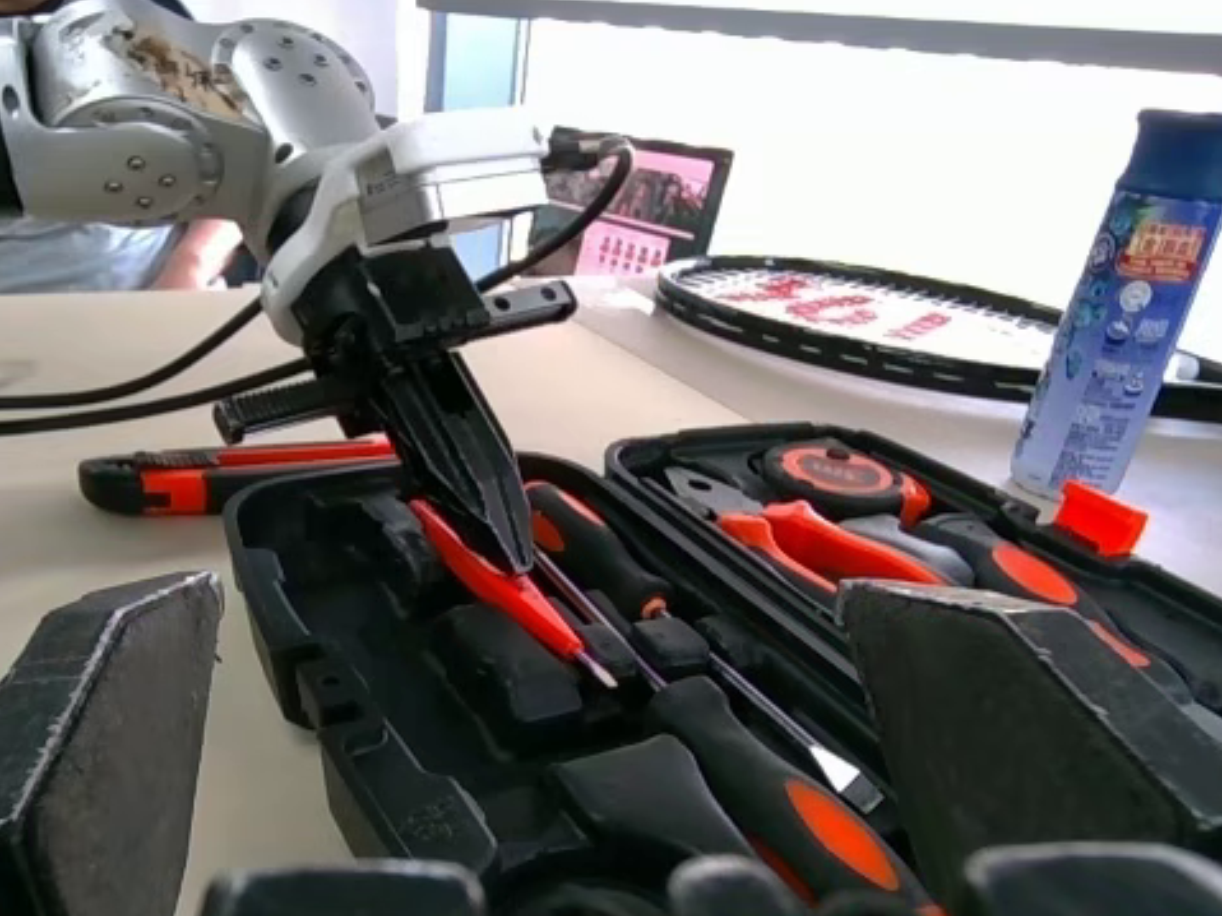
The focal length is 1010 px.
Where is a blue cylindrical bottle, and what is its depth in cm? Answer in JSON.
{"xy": [1177, 187], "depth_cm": 39.0}
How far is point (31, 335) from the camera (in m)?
0.549
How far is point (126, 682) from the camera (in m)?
0.074
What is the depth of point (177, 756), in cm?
8.8
